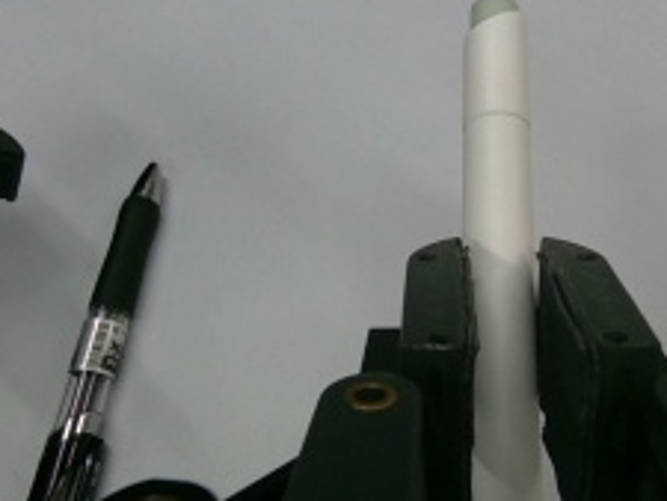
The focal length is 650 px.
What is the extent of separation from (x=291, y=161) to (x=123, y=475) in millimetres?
104

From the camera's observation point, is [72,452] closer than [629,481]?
No

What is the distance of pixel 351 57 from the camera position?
23.4 centimetres

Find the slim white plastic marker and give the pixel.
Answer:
[499, 176]

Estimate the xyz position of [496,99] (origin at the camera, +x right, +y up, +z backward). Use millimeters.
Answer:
(29, 27, -110)

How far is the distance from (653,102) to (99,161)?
18.9cm

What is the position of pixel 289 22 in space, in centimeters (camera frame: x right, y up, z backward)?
(-1.6, 8.8, -25.5)

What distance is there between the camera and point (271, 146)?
22.3cm

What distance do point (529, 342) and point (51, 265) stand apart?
18.0 cm

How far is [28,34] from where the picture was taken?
299mm

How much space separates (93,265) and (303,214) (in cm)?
7.0

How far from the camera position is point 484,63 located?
0.12m

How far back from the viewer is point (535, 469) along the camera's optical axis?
0.269 feet

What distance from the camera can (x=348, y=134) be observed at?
0.707 ft

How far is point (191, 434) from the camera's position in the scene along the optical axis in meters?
0.18

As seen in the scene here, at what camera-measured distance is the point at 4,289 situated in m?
0.23

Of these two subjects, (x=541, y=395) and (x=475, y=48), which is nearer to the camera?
(x=541, y=395)

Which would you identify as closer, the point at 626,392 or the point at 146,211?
the point at 626,392
